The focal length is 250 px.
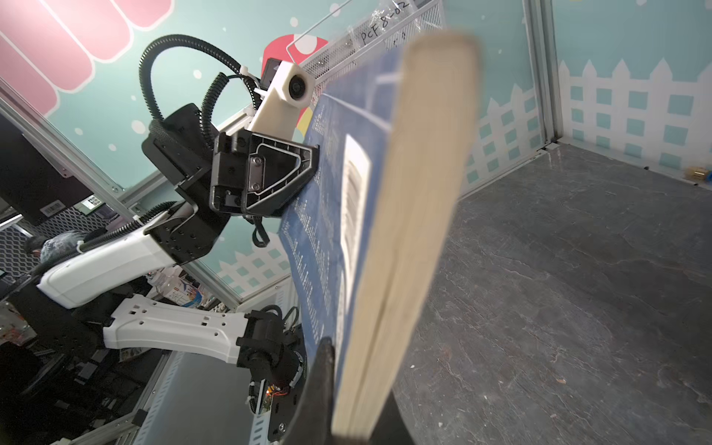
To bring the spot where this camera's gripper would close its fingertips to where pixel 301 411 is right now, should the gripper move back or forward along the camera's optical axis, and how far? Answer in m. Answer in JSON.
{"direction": "back", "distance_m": 0.030}

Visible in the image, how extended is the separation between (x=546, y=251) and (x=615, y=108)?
0.318 metres

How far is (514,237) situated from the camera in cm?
47.0

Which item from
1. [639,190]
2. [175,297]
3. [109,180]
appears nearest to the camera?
[639,190]

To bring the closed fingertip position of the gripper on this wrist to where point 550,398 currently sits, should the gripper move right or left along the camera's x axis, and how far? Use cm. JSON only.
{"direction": "right", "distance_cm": 23.6}

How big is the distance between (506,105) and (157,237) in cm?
74.0

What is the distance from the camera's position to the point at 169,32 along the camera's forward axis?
480mm

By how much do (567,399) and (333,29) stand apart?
64.8 centimetres

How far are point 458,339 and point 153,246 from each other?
0.436 m

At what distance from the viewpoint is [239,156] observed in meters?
0.212

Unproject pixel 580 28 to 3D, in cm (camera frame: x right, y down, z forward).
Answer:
(44.6, -33.5, 47.9)

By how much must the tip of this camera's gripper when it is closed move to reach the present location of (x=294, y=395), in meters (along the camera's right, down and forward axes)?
(-0.103, 0.260, 0.364)

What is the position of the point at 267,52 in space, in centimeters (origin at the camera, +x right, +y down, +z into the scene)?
(-16.7, -31.0, 51.0)

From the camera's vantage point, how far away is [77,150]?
1.820ft

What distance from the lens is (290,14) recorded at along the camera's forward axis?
486mm

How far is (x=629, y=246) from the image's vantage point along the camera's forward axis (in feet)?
1.196

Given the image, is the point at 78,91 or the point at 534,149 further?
the point at 534,149

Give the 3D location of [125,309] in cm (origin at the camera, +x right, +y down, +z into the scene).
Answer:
(-32.1, 12.6, 35.6)

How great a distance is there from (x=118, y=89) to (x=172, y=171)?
1.439 feet

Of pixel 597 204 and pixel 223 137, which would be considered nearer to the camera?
pixel 223 137

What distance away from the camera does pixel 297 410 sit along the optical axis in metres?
0.066

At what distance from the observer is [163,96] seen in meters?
0.524

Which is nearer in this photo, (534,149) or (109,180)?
(109,180)

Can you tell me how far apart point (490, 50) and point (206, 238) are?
65.6 cm

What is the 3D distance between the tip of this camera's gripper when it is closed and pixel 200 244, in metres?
0.251

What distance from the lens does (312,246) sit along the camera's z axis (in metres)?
0.160

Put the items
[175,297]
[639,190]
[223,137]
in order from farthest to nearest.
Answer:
[175,297]
[639,190]
[223,137]
